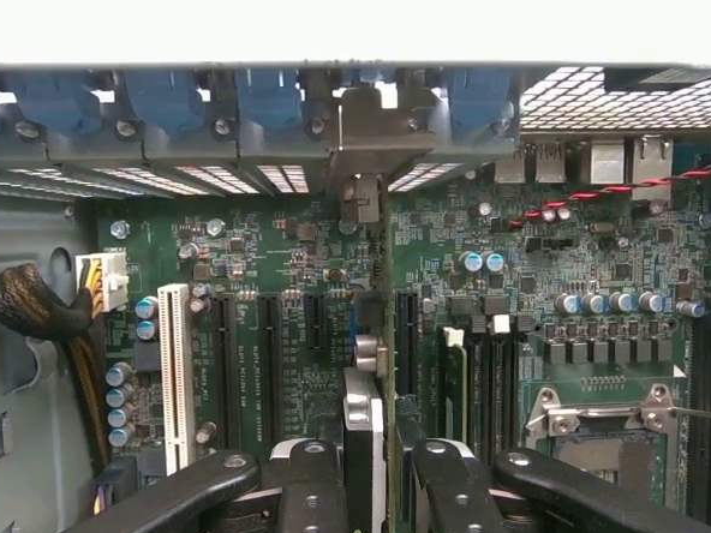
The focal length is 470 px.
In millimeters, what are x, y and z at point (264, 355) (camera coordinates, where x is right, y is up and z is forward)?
(-41, -41, 214)

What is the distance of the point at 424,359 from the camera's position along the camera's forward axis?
22.1 centimetres

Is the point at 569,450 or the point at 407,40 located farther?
the point at 569,450

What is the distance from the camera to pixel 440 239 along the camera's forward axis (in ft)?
0.71

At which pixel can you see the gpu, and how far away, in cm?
[365,433], 12.7 cm

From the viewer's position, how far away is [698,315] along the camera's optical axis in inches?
8.80

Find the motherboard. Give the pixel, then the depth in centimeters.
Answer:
(506,283), 22.1 centimeters

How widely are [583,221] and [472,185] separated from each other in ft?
0.18

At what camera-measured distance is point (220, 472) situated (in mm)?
92

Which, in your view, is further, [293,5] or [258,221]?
[258,221]

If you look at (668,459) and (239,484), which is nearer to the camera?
(239,484)

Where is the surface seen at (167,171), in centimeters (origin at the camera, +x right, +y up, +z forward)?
(-4.8, 2.4, 11.9)

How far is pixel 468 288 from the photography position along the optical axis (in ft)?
0.72

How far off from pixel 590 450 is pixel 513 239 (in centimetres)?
10.9

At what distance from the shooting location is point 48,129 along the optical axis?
91 millimetres

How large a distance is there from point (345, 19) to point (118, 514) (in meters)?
0.09

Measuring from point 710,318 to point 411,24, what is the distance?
231 millimetres

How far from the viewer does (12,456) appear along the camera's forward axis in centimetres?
15.9

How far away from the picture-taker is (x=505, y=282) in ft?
0.72
